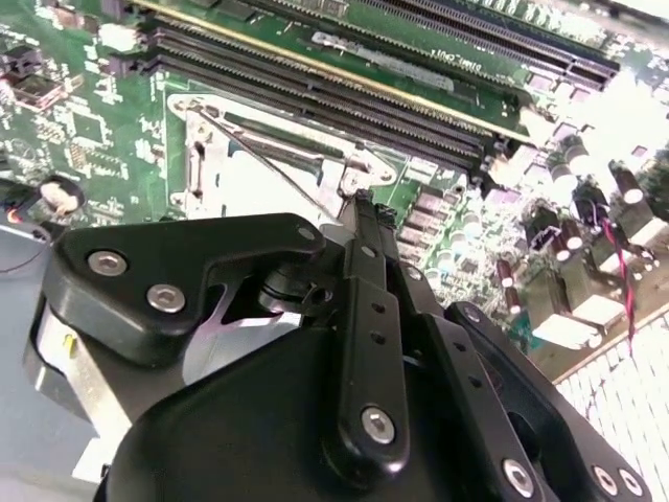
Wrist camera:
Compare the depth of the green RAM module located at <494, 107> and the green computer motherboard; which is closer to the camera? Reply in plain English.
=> Of the green RAM module located at <494, 107> and the green computer motherboard, nearest the camera position is the green RAM module.
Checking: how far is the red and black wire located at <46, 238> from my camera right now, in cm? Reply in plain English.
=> The distance between the lens and the red and black wire located at <46, 238> is 24.4 centimeters.
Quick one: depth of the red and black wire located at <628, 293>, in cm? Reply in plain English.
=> The red and black wire located at <628, 293> appears at a camera distance of 15.3 centimeters.
